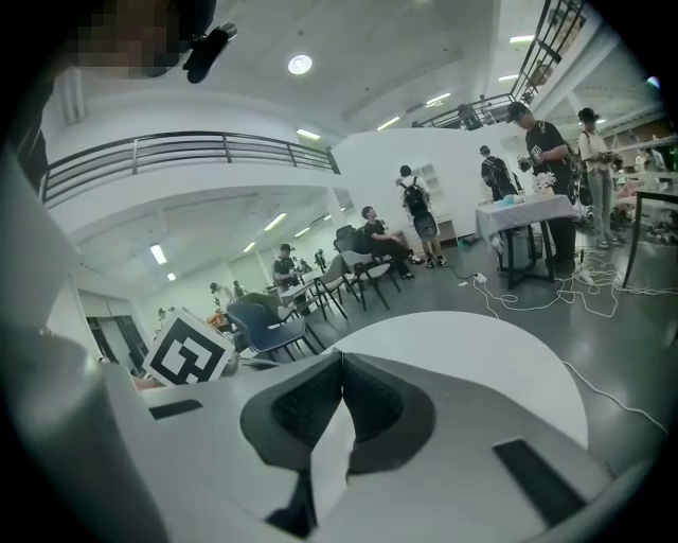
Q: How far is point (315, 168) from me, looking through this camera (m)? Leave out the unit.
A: 3.98
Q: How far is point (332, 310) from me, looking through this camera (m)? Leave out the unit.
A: 2.57
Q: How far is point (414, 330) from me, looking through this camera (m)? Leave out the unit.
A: 0.37
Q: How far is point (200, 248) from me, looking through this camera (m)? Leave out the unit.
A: 3.70
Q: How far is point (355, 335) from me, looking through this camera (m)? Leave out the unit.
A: 0.45
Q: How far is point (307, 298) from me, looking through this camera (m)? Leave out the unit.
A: 3.23
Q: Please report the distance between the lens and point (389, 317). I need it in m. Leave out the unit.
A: 1.71
